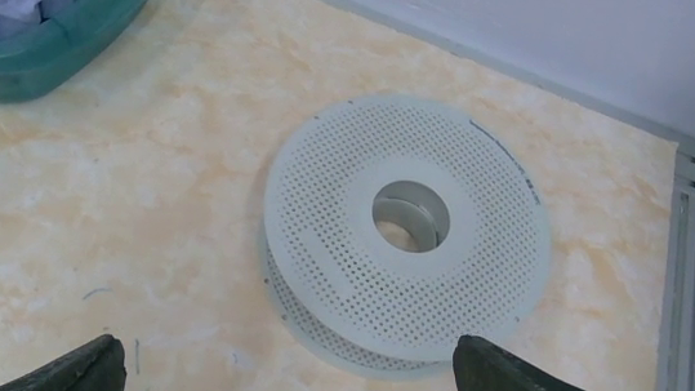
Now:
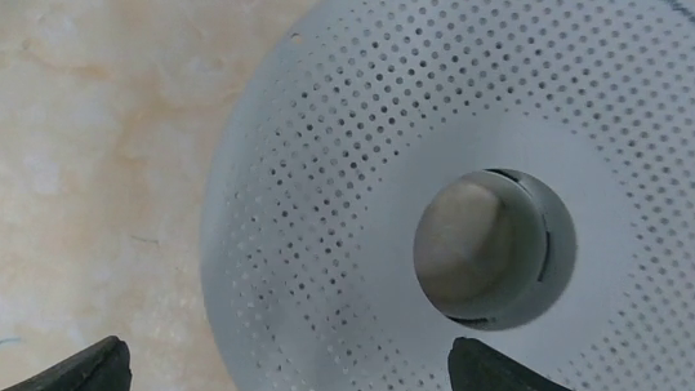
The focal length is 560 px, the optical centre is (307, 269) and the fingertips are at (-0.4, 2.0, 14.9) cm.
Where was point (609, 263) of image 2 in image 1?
[465, 224]
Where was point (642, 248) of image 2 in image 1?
[479, 219]
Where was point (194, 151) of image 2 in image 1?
[238, 193]
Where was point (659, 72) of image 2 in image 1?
[474, 150]
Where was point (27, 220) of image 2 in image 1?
[131, 219]
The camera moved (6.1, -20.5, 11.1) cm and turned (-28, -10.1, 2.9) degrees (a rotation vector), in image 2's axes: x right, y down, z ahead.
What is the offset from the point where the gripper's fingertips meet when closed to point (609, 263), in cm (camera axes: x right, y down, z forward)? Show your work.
In image 1: (465, 224)
Lens distortion: small
Corrected for the turn = (465, 224) rotated by (28, 10.1, -2.9) degrees = (613, -121)
Disparity in y = -121 − 263 = -384 px
Pixels from centre = -121 − 269 = -390 px
Depth = (focal length × move down − pixels from centre × move ahead) ÷ disparity = (560 × (-20.5) − (-390) × 11.1) ÷ (-384) = (-11480 − (-4329)) ÷ (-384) = -7151 ÷ (-384) = 18.6 cm
Right of the camera = (x − centre x) × depth ÷ focal length = (609 − 307) × 18.6 ÷ 560 = 10.0 cm
Down from the camera = (y − centre y) × depth ÷ focal length = (263 − 269) × 18.6 ÷ 560 = -0.2 cm
From the fingertips = (right, down, depth) − fingertips = (10.0, -0.2, 18.6) − (-0.4, 2.0, 14.9) = (10.4, -2.2, 3.7) cm
If I closed now, would that point be between the fingertips? no
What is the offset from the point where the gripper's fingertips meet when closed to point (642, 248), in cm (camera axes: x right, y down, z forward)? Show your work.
In image 1: (479, 219)
Lens distortion: small
Corrected for the turn = (479, 219) rotated by (28, 10.1, -2.9) degrees = (634, -132)
Disparity in y = -132 − 248 = -380 px
Pixels from centre = -132 − 269 = -401 px
Depth = (focal length × move down − pixels from centre × move ahead) ÷ disparity = (560 × (-20.5) − (-401) × 11.1) ÷ (-380) = (-11480 − (-4451.1)) ÷ (-380) = -7028.9 ÷ (-380) = 18.5 cm
Right of the camera ≈ 11.2 cm
Down from the camera ≈ -0.7 cm
From the fingertips = (right, down, depth) − fingertips = (11.2, -0.7, 18.5) − (-0.4, 2.0, 14.9) = (11.6, -2.7, 3.6) cm
If I closed now, would that point be between the fingertips? no
